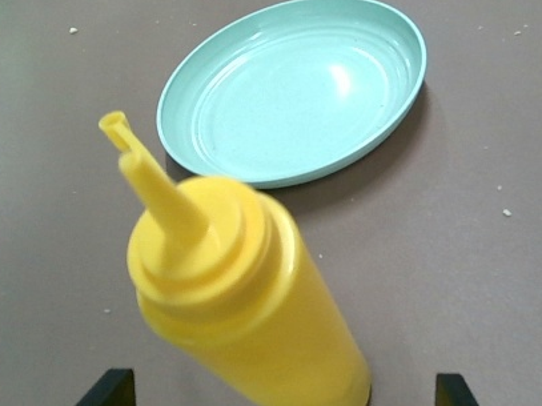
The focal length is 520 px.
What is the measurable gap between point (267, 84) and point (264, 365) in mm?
293

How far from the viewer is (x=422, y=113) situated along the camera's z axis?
342mm

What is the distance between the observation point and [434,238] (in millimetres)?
280

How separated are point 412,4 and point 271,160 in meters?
0.20

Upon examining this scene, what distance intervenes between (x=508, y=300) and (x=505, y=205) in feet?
0.19

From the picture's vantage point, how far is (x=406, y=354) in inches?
9.71

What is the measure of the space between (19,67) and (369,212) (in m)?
0.44

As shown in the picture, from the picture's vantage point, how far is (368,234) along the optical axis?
0.973 feet

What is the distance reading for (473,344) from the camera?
0.783 ft

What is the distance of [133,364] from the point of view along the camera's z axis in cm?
29.5

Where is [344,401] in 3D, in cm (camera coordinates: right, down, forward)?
(3.0, 8.0, 20.6)

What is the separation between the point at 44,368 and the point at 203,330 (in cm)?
22.7

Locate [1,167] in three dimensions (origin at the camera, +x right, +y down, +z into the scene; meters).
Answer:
(-0.226, -0.031, 0.457)

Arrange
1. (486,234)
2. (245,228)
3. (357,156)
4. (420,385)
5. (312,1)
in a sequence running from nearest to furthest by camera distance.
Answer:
1. (245,228)
2. (420,385)
3. (486,234)
4. (357,156)
5. (312,1)

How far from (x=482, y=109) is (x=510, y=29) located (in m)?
0.09

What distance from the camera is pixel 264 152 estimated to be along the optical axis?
359 millimetres

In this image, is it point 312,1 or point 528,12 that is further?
point 312,1

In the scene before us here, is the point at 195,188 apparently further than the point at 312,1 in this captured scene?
No

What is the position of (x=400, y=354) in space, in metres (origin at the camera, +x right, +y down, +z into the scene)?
(0.063, 0.074, 0.248)

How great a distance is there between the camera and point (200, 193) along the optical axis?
13.5 centimetres

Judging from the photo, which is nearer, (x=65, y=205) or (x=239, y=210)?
(x=239, y=210)

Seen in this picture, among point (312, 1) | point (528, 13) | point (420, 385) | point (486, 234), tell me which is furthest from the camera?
point (312, 1)

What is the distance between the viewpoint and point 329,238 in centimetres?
30.3
